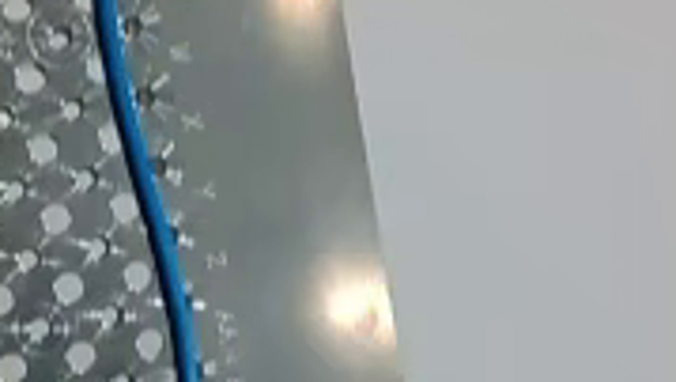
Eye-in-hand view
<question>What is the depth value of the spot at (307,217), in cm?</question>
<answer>33.1</answer>
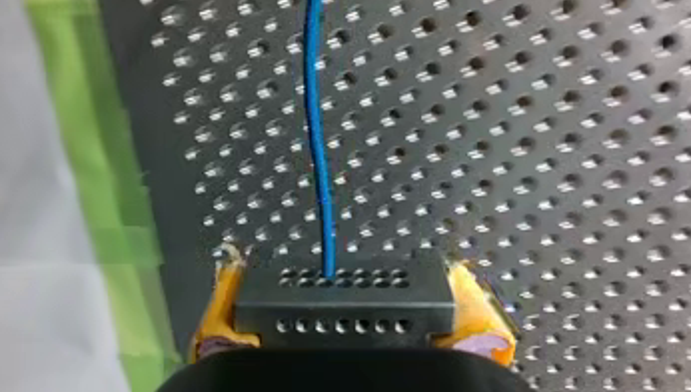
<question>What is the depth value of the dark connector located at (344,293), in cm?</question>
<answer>10.9</answer>
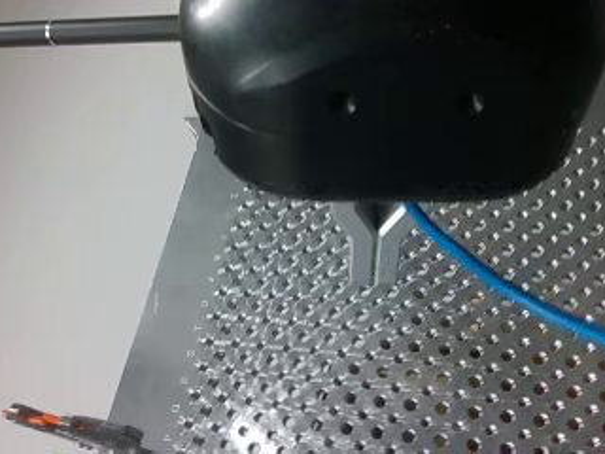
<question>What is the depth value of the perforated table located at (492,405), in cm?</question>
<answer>35.8</answer>
